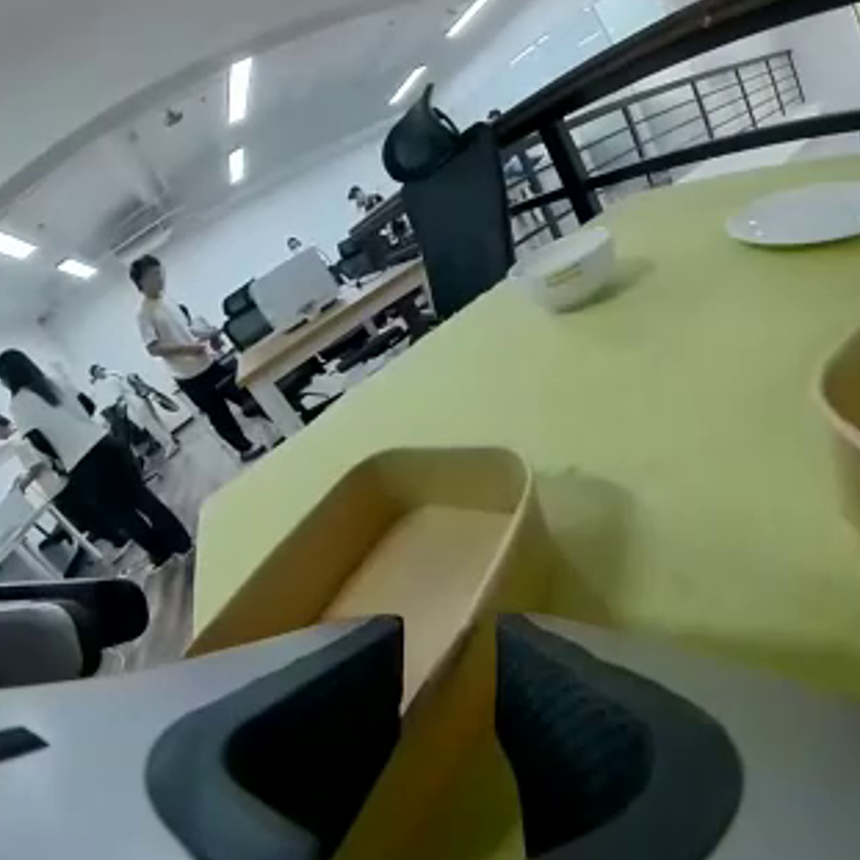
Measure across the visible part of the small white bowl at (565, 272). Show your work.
True size ~ 7.9 cm
Edges: (526, 291), (612, 253)
Size in pixels = sqrt((612 - 526)**2 + (291 - 253)**2) = 94 px
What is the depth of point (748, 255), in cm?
27.7
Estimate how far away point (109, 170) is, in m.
3.006
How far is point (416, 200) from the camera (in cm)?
110.9
